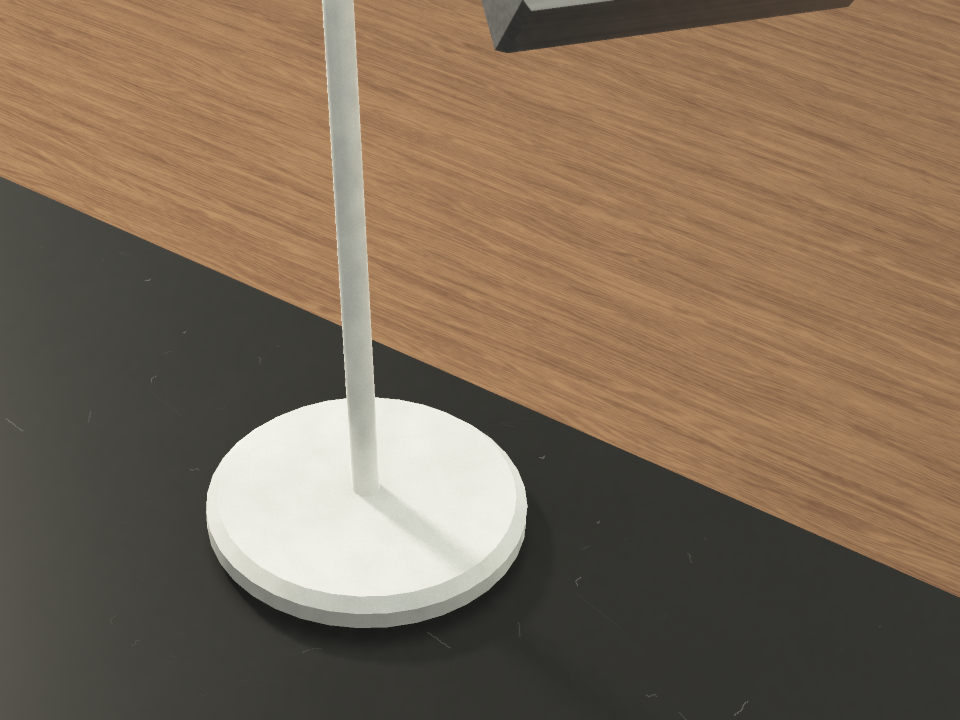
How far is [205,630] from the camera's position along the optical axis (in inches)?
31.45

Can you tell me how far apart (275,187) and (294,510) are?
1797mm

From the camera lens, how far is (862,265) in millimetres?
2508

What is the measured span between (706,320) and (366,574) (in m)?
1.635

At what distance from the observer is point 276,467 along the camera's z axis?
853 mm

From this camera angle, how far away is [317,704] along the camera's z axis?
0.770m

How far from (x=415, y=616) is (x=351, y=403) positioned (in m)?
0.093

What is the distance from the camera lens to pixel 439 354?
232.4cm

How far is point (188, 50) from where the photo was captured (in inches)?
113.16

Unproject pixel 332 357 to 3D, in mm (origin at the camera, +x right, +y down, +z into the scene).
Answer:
(-71, -1, 945)

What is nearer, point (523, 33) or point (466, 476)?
point (523, 33)

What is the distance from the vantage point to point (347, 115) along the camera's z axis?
0.761 m

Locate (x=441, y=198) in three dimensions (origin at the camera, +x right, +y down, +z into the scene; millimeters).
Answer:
(-51, -213, 2590)

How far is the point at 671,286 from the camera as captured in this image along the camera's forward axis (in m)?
2.454

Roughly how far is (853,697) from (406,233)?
177.9 cm

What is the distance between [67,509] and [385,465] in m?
0.139

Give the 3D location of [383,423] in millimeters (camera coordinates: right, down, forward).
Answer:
(-43, 28, 879)

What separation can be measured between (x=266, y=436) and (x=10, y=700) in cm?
16.9

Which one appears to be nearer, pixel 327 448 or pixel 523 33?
pixel 523 33

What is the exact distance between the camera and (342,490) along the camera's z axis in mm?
843

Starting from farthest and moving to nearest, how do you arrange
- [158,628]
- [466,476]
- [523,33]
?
[466,476] > [158,628] > [523,33]

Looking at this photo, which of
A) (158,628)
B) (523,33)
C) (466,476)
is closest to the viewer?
(523,33)

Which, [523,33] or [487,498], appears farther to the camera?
[487,498]
